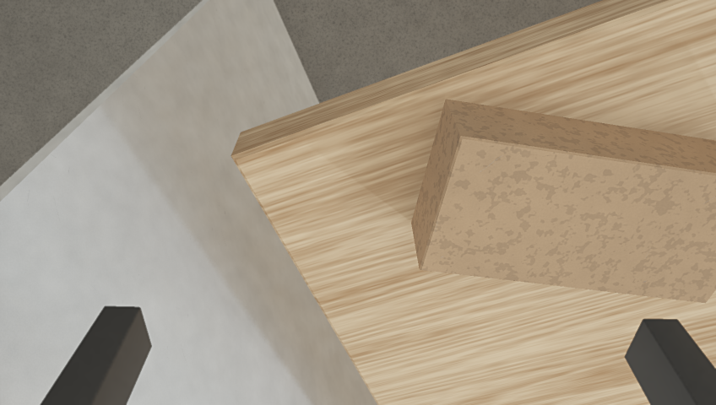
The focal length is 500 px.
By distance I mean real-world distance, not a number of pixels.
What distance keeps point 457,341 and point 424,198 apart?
12.0 cm

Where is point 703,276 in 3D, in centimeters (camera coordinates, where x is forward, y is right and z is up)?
(23.5, 16.2, -3.5)

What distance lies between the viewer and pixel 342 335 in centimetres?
31.0

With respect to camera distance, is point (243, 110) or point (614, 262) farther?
point (243, 110)

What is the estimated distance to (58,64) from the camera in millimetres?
1161

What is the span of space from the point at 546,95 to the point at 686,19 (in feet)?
0.199

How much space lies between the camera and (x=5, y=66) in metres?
1.162

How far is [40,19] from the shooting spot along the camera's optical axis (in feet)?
3.626

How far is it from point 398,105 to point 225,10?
62.9 cm

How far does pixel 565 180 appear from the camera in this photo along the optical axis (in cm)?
20.4

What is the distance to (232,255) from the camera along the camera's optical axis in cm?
53.8

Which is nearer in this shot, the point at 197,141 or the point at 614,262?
the point at 614,262

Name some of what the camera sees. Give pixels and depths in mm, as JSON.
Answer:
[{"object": "box", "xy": [568, 203], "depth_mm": 210}]

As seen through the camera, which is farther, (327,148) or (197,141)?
(197,141)

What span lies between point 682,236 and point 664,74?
0.235 ft

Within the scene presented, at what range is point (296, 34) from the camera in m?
1.131

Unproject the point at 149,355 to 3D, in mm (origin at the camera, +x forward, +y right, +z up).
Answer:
(365, -151, -111)

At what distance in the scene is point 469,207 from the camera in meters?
0.211
